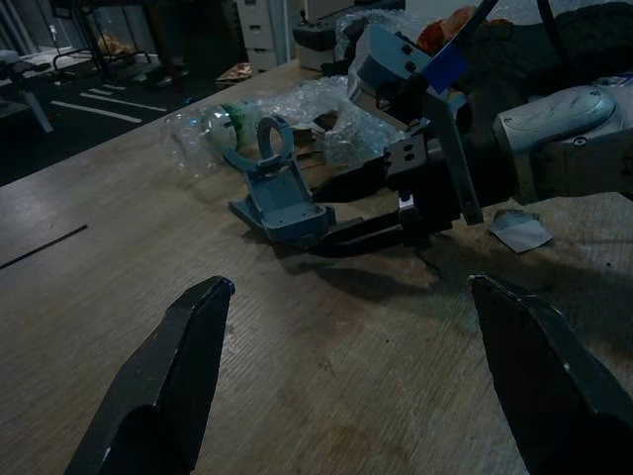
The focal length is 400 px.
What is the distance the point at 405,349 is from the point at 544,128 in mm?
145

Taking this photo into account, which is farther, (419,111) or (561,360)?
(419,111)

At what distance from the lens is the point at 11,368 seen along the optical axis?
0.811 ft

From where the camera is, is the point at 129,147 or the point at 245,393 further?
the point at 129,147

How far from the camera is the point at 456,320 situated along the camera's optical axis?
0.823 ft

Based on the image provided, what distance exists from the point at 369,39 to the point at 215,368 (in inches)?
8.01

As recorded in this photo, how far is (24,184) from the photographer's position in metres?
0.45

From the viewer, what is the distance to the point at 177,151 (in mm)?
438

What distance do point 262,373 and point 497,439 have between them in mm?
124

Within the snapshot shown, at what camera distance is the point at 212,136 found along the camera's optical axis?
0.42 meters

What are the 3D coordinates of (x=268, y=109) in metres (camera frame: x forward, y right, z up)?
(0.445, -0.058, 0.138)

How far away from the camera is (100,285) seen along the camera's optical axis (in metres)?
0.30

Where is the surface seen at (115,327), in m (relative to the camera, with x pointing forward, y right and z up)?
(0.269, -0.138, -0.061)

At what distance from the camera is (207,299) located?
0.09 metres

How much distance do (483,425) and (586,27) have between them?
0.37 m

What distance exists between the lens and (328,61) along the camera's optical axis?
26.81 inches

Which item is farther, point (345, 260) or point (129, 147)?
point (129, 147)
